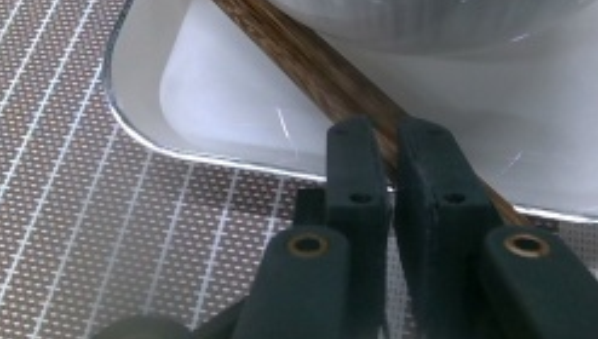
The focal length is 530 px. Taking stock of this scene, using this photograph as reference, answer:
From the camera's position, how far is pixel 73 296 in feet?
0.45

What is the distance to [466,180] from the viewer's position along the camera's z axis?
0.08m

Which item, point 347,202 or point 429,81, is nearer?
point 347,202

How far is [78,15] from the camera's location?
0.17 m

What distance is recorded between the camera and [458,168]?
0.08 m

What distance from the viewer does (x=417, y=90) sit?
0.465 ft

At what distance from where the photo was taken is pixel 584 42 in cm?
13.9

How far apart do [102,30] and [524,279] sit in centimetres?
14.8

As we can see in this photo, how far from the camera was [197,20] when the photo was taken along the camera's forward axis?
16.0 cm

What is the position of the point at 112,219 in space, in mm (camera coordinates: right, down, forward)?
(-48, 13, 143)

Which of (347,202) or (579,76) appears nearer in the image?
(347,202)

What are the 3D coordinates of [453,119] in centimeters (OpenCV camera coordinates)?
(4.2, -1.3, 13.7)

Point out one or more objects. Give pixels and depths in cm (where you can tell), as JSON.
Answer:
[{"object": "chopstick", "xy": [226, 1]}, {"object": "plate", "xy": [192, 81], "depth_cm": 15.2}]

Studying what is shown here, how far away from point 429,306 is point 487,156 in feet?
0.21

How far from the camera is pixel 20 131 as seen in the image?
0.516 ft

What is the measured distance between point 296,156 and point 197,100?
0.03 m

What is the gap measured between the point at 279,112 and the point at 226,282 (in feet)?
0.15

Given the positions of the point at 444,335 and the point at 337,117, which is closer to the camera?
the point at 444,335
